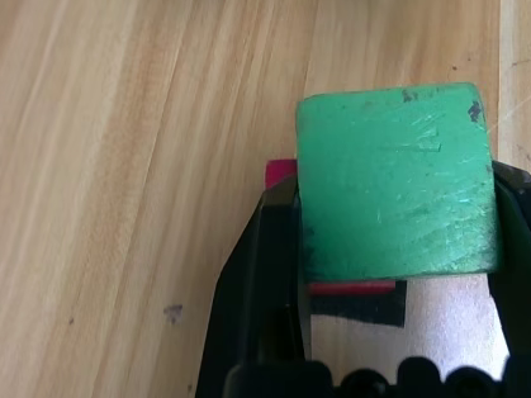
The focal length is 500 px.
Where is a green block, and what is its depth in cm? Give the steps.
Pixel: (396, 174)
Edges: (299, 190), (492, 175)
Span in pixels = sqrt((492 - 299)**2 + (190 - 175)**2) = 194 px
Physical span ~ 4.3 cm
Distance from the camera = focal length * physical span / span in pixels = 500 * 4.3 / 194 = 11.1 cm
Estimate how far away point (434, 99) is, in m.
0.12
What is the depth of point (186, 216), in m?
0.19
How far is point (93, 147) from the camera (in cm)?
20.4
